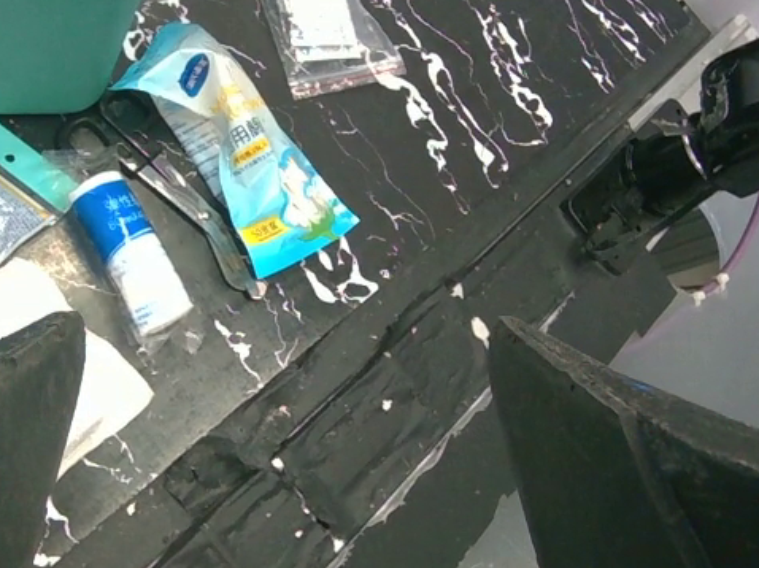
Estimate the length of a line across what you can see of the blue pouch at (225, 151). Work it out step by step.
Physical size: about 5.2 cm
Endpoints: (200, 171), (272, 116)
Apparent size = sqrt((272 - 200)^2 + (171 - 116)^2) = 91 px
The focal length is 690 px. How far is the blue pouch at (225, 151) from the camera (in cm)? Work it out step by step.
Distance = focal length * physical size / apparent size = 690 * 5.2 / 91 = 39.4 cm
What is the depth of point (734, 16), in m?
0.71
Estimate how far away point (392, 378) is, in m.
0.42
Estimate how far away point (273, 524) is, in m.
0.36
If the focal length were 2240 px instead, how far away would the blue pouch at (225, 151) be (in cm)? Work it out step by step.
Distance = focal length * physical size / apparent size = 2240 * 5.2 / 91 = 128.0 cm
